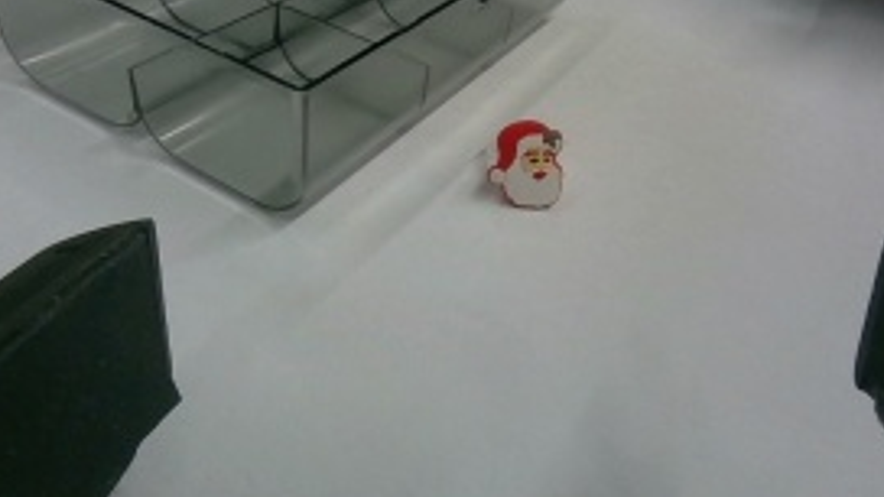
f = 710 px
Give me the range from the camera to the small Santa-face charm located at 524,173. 20.9cm
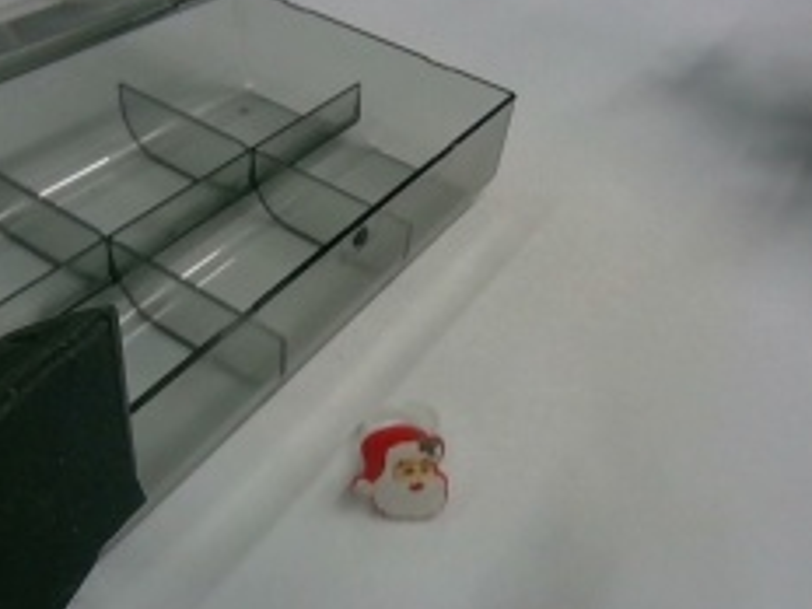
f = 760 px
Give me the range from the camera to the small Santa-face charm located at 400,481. 17.9cm
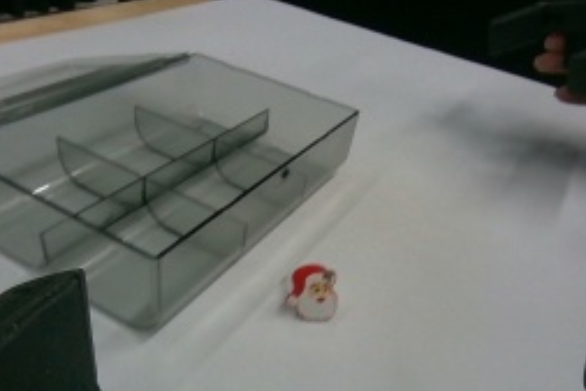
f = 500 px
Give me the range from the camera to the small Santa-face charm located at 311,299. 22.1cm
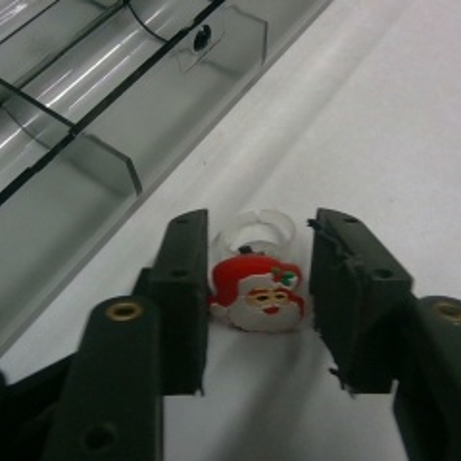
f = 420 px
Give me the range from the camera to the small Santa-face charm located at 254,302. 9.3cm
